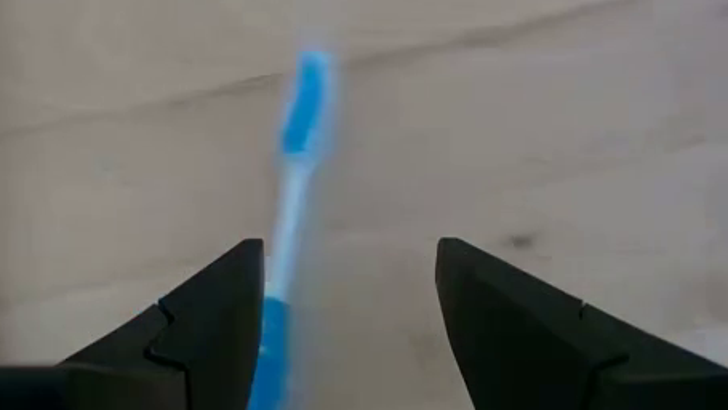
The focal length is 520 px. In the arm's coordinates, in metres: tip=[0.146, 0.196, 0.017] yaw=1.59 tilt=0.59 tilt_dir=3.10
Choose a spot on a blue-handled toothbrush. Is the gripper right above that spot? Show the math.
Blue-handled toothbrush: pixel (293, 191)
Where the gripper would land: (335, 262)
Offset right in the image ≈ -0.011 m
Offset up in the image ≈ 0.018 m
Image right, in the arm's axes = (cos(yaw), sin(yaw)) = (cos(1.59), sin(1.59)) = (-0.019, 1.000)
Image up, in the arm's axes = (-sin(yaw), cos(yaw)) = (-1.000, -0.019)
Move = offset right × image right + offset up × image up = -0.011 × (-0.019, 1.000) + 0.018 × (-1.000, -0.019) = (-0.018, -0.011) m
Target = tip + move = (0.146, 0.196) + (-0.018, -0.011) = (0.128, 0.185) m
Length of the move = √((-0.018)² + (-0.011)²) = 0.021 m
Lined up (within 0.02 m)? 0.021 ≥ 0.02, so no
